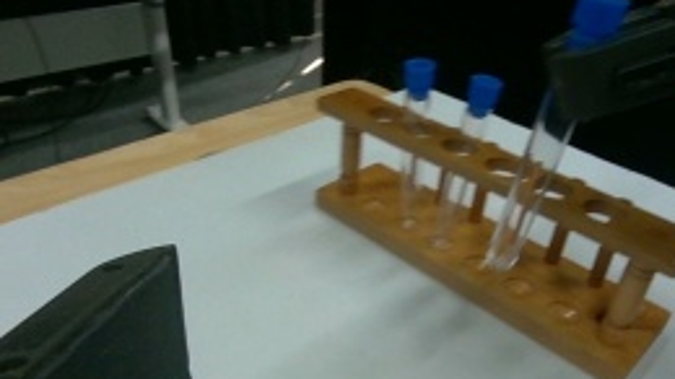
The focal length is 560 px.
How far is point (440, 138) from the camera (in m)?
0.333
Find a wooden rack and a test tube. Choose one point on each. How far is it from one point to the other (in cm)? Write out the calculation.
Wooden rack: at (588, 315), depth ≈ 32.4 cm
Test tube: at (601, 3), depth ≈ 18.6 cm
Offset in the image plane ≈ 12.8 cm
Depth offset = 32.4 - 18.6 = 13.8 cm
Distance = sqrt(offset in the image plane^2 + depth offset^2) = sqrt(12.8^2 + 13.8^2) = 18.8 cm
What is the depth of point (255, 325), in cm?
31.9
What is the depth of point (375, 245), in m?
0.389
